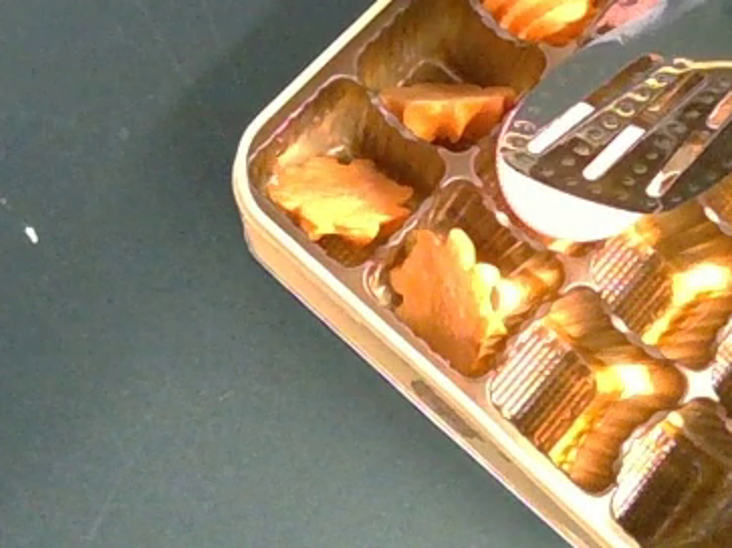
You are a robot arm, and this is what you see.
Depth reading at point (660,232)? Somewhere near 27.2 centimetres.
i need the depth for point (178,405) Close to 27.2 centimetres.
For the log: distance between point (111,208) and point (660,232)? ~17.3 centimetres
Does point (144,79) fall at a range of less than 40 centimetres from the camera? Return a boolean. true
What is the distance between the camera and point (111,208)? About 28.0 centimetres.
Find the depth of point (194,121). 28.7 centimetres from the camera.
Does point (327,123) sit beyond the 20 centimetres mark from the camera? Return a boolean. true
